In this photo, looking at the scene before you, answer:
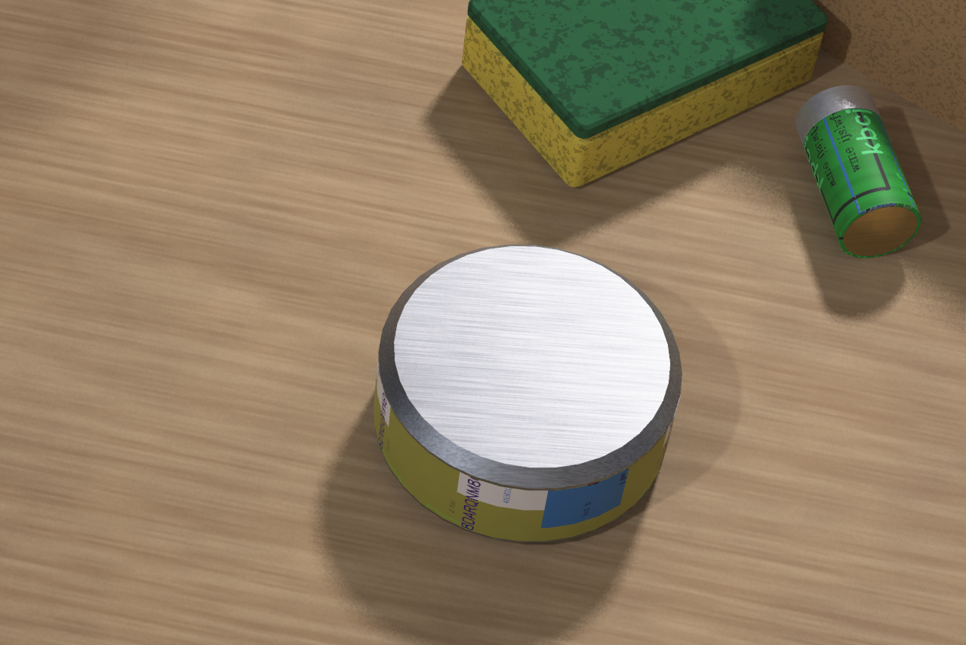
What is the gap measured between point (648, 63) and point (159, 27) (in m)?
0.161

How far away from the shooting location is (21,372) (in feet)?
2.185

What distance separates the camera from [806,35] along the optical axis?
74.2 cm

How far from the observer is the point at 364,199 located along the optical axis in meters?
0.718

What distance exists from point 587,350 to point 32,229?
0.581 ft

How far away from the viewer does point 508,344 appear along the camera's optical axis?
643mm

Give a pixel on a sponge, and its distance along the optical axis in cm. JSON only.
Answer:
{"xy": [633, 69], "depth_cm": 72.1}

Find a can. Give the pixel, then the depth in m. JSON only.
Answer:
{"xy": [525, 393], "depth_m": 0.634}

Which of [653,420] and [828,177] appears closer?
[653,420]

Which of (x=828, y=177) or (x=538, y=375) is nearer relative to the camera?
(x=538, y=375)

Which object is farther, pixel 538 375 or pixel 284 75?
pixel 284 75

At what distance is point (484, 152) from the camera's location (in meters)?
0.734

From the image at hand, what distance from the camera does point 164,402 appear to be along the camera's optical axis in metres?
0.664

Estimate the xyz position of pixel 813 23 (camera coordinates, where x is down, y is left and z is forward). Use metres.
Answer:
(-0.095, -0.106, 0.741)

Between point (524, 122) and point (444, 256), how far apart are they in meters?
0.057

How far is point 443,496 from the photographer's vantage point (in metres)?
0.634

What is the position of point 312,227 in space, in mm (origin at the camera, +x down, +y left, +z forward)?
(-29, 52, 709)

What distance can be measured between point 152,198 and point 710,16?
0.186 m

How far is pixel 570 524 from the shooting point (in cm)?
63.6
